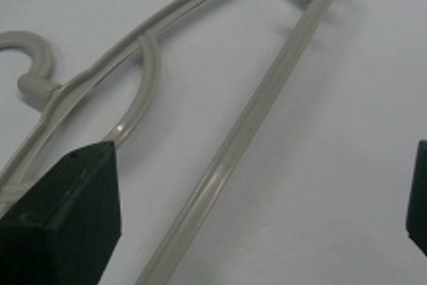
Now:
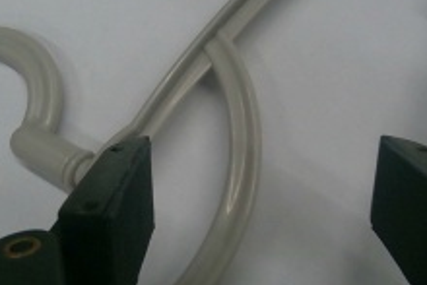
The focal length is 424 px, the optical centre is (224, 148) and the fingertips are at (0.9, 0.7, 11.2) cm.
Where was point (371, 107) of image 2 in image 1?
[235, 73]
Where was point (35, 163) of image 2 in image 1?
[30, 93]
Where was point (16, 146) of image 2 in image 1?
[20, 84]
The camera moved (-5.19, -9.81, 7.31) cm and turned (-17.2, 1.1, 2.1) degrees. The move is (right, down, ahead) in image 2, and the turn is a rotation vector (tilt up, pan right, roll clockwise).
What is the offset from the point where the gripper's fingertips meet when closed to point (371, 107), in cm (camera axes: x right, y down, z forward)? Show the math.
In image 1: (235, 73)
Lens distortion: small
Without the rotation = (235, 73) rotated by (17.2, -1.1, -2.1) degrees = (222, -70)
Shift in y = -70 − 107 = -177 px
Pixels from centre = -70 − 148 = -218 px
Depth = (focal length × move down − pixels from centre × move ahead) ÷ shift = (424 × (-9.81) − (-218) × 7.31) ÷ (-177) = (-4159.44 − (-1593.58)) ÷ (-177) = -2565.86 ÷ (-177) = 14.5 cm
Right of the camera = (x − centre x) × depth ÷ focal length = (371 − 224) × 14.5 ÷ 424 = 5.0 cm
Down from the camera = (y − centre y) × depth ÷ focal length = (107 − 148) × 14.5 ÷ 424 = -1.4 cm
From the fingertips = (right, down, depth) − fingertips = (5.0, -1.4, 14.5) − (0.9, 0.7, 11.2) = (4.1, -2.1, 3.3) cm
If I closed now, would that point be between the fingertips? no
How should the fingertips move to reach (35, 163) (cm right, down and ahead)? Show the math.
In image 1: (30, 93)
Lens distortion: small
Without the rotation = (30, 93) rotated by (17.2, -1.1, -2.1) degrees = (-2, -39)
Shift in y = -39 − 163 = -202 px
Pixels from centre = -39 − 148 = -187 px
Depth = (focal length × move down − pixels from centre × move ahead) ÷ shift = (424 × (-9.81) − (-187) × 7.31) ÷ (-202) = (-4159.44 − (-1366.97)) ÷ (-202) = -2792.47 ÷ (-202) = 13.8 cm
Right of the camera = (x − centre x) × depth ÷ focal length = (35 − 224) × 13.8 ÷ 424 = -6.2 cm
Down from the camera = (y − centre y) × depth ÷ focal length = (163 − 148) × 13.8 ÷ 424 = 0.5 cm
From the fingertips = (right, down, depth) − fingertips = (-6.2, 0.5, 13.8) − (0.9, 0.7, 11.2) = (-7.1, -0.2, 2.6) cm
If I closed now, would that point be between the fingertips? no
